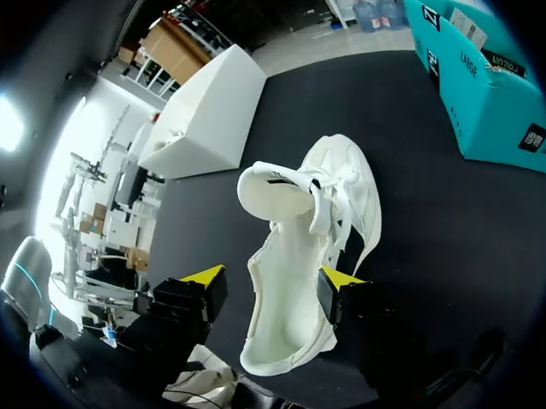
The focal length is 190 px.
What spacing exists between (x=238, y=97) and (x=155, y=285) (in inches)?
24.00

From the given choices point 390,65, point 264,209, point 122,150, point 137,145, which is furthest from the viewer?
point 122,150

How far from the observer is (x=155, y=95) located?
3341 millimetres

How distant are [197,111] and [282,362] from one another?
38.0 centimetres

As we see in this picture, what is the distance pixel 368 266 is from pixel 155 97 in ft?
16.973

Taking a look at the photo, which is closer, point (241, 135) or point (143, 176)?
point (241, 135)

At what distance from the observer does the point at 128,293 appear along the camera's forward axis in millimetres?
1354

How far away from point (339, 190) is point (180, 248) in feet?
1.418

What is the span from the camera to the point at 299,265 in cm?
17.2

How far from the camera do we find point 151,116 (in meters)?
3.449

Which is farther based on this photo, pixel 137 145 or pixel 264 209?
pixel 137 145

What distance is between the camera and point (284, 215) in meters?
0.152

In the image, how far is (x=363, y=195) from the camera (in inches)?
7.10

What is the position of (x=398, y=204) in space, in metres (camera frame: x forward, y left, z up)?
(0.196, -0.157, 0.000)

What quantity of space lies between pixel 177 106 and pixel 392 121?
2.227 feet

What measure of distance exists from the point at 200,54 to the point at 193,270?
3.276 metres

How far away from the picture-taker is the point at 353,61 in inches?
11.74

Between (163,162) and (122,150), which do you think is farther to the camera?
(122,150)

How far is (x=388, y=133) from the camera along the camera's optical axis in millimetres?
224

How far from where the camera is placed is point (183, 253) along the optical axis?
422mm

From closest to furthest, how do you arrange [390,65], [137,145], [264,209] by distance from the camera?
[264,209] → [390,65] → [137,145]

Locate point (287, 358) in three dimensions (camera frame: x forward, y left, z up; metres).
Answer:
(0.129, -0.013, -0.143)

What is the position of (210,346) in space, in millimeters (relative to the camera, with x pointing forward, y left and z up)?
(291, 130, -297)
